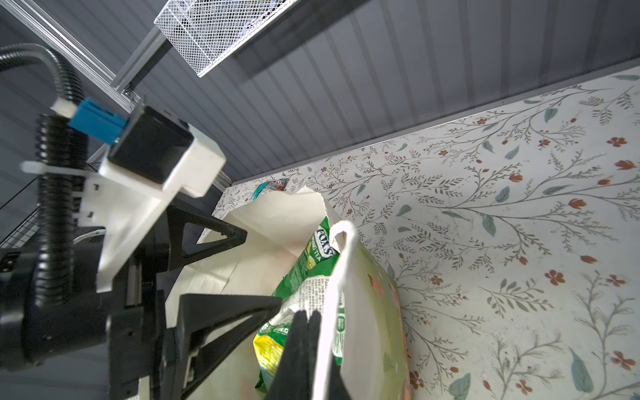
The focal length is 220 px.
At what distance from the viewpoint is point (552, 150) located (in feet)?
1.15

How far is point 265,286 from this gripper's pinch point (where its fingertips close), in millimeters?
232

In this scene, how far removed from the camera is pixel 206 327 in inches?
4.76

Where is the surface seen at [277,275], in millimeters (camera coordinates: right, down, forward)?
(-44, 106, 315)

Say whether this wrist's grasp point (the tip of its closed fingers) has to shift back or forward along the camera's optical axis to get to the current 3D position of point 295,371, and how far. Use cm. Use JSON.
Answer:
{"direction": "back", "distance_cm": 3.1}

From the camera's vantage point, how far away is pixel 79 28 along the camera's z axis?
595mm

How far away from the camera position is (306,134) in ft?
2.26

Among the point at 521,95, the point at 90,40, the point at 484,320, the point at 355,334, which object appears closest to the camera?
the point at 355,334

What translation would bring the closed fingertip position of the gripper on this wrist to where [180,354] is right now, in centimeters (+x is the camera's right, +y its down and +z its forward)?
(-6.4, 2.6, 2.0)

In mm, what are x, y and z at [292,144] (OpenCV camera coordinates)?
(-52, -153, 731)

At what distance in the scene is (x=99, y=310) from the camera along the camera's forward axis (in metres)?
0.12

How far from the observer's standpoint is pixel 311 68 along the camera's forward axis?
528mm

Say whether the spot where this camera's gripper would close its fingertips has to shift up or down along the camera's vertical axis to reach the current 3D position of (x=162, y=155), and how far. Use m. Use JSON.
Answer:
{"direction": "up", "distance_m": 0.069}

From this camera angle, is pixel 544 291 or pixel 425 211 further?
pixel 425 211

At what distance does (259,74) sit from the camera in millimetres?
571

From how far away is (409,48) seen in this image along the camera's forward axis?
44.8 cm

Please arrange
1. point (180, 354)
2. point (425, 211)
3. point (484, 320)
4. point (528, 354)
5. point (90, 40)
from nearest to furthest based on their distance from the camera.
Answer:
point (180, 354) < point (528, 354) < point (484, 320) < point (425, 211) < point (90, 40)

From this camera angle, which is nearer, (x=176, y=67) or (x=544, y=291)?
(x=544, y=291)

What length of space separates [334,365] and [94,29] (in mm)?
893

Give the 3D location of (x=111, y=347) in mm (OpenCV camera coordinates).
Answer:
(-96, 70, 109)

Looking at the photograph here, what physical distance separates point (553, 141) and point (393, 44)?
31.4cm

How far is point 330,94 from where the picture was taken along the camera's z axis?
565mm

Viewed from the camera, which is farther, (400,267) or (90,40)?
(90,40)

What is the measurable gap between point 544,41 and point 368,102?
1.030ft

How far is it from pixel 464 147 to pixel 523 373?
1.114 feet

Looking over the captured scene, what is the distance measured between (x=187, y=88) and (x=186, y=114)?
0.11m

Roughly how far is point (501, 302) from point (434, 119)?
0.40 meters
